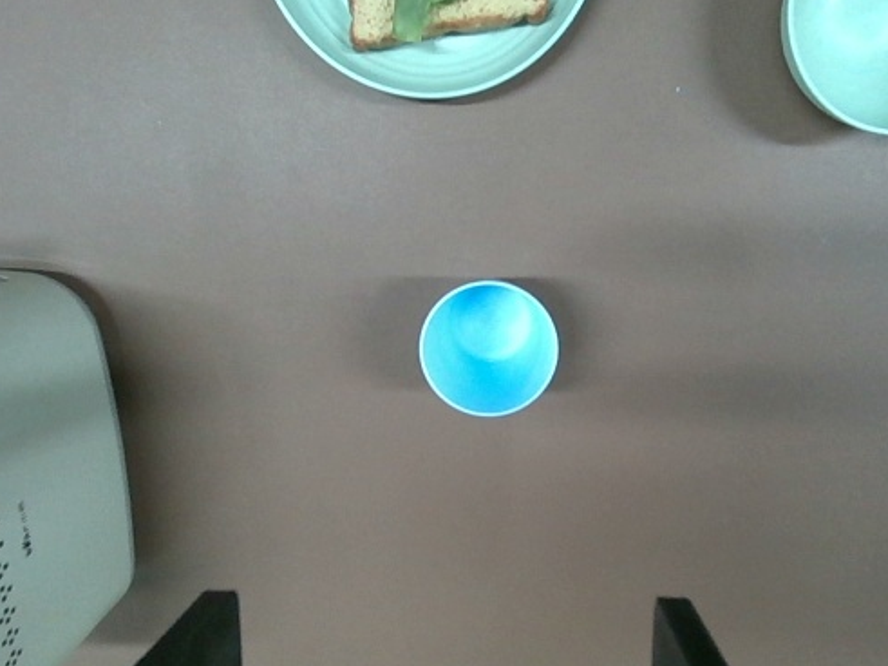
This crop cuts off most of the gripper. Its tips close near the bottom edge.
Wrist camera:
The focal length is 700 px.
The estimated depth of the blue cup from the camera is 18 in.
From the lens, the toaster is about 15 in away.
Measured left/right from the fingertips, the toaster sits 10 in to the left.
According to the wrist camera, the blue cup sits relative to the claw's center line at 2 in up.
